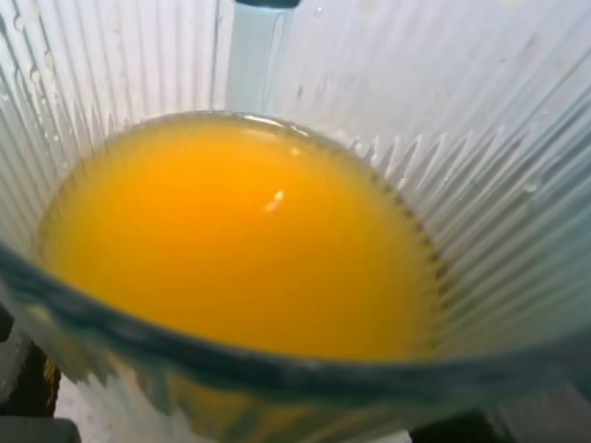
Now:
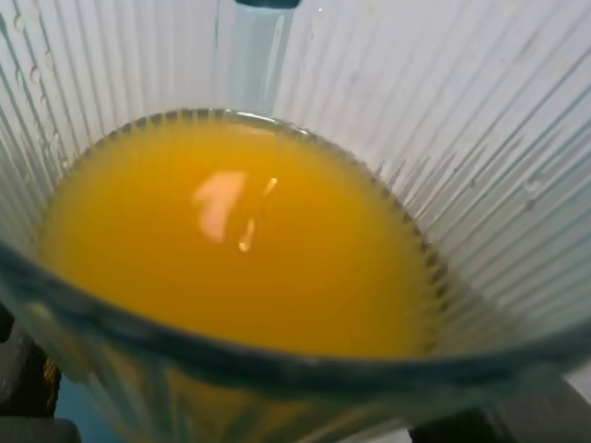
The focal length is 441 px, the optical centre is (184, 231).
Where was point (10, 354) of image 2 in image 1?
on the gripper
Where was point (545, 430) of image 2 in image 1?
on the gripper
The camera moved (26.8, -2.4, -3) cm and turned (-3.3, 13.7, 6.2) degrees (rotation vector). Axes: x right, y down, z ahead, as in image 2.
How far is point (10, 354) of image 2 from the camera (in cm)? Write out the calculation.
In image 1: it moves with the camera, so can't triangulate
Depth by eye ≈ 7.7 cm
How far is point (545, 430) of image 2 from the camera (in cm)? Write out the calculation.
In image 1: it moves with the camera, so can't triangulate
Depth by eye ≈ 6.5 cm
